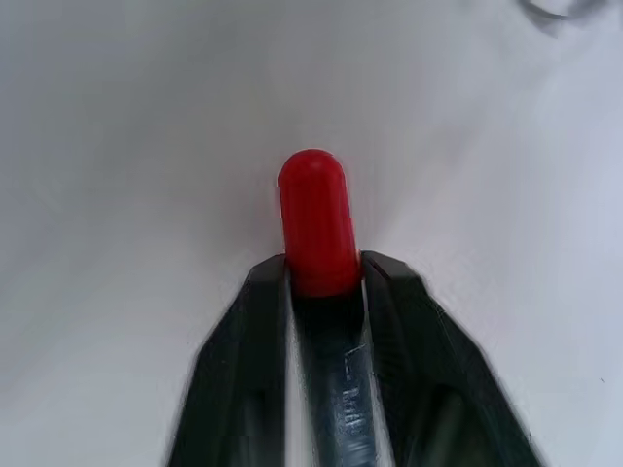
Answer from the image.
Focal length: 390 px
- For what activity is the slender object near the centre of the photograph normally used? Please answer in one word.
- Writing
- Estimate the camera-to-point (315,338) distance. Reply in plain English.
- Looking through the camera, point (315,338) is about 0.090 m away.
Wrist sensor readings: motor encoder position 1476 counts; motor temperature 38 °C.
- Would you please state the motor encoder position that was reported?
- The reported motor encoder position is 1476 counts.
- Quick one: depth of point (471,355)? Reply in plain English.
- From the viewpoint of this photo, point (471,355) is 0.064 m away.
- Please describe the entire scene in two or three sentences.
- Two dark gripper fingers extend from the bottom of the view on either side of a slender marker-like object with a rounded red end and a dark body bearing faint light markings. The surface behind it is plain and pale, ranging from white to grey. A blurry, greyish curved object is partly visible in the upper right corner.
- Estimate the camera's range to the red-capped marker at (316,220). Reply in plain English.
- The red-capped marker at (316,220) lies at roughly 0.087 m from the camera.
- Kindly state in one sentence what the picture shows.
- The picture shows a marker-like object with a red end and a dark body between two dark gripper fingers, against a pale surface.
